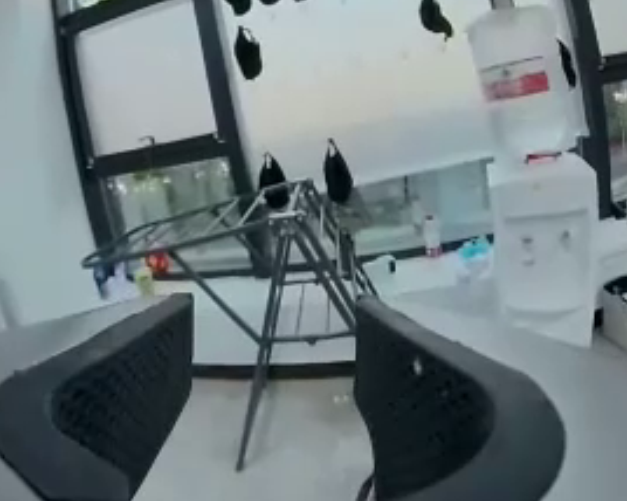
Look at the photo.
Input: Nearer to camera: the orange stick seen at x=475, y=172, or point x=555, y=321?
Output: I can't tell, because I don't see any orange stick.
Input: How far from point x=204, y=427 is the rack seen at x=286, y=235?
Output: ~1.04 meters
